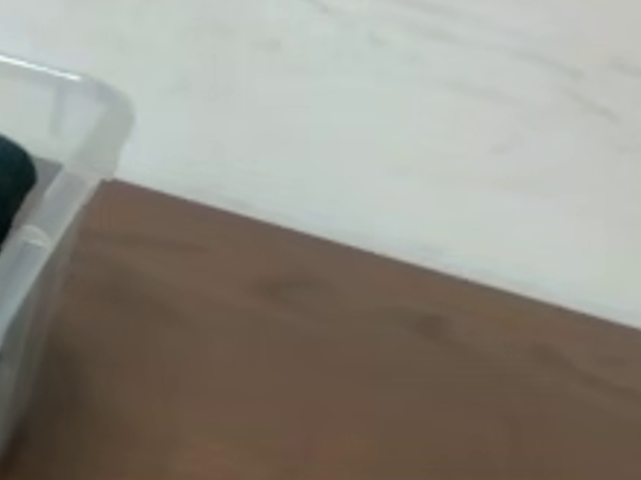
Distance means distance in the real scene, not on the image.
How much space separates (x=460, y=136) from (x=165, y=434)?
29.5 centimetres

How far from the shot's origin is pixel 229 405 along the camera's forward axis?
0.43 metres

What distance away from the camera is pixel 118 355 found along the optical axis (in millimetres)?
443

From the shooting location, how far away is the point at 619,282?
2.108ft

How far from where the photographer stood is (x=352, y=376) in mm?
492

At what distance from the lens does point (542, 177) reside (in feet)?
2.02

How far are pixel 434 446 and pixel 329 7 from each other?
0.27 meters

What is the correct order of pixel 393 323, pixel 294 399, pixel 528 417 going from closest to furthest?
pixel 294 399, pixel 528 417, pixel 393 323

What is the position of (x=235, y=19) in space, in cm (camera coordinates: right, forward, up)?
(-5.3, 58.4, 13.3)

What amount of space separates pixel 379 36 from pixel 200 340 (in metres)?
0.22

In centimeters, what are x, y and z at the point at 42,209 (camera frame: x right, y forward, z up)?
(-7.8, 26.1, 0.9)

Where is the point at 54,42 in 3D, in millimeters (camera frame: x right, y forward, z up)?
(-169, 591, 125)

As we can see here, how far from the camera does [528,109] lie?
602mm

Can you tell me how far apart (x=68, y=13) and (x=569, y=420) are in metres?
0.38

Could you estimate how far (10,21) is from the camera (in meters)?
0.59

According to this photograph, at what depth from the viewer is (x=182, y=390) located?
0.43 m

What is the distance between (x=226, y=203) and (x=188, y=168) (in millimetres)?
34

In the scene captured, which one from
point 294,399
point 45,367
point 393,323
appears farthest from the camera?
point 393,323

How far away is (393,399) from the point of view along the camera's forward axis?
1.585 ft

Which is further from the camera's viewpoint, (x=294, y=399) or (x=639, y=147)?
(x=639, y=147)

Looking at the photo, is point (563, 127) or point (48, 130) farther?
point (563, 127)

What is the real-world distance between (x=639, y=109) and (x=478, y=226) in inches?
4.51

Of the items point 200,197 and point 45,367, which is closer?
point 45,367
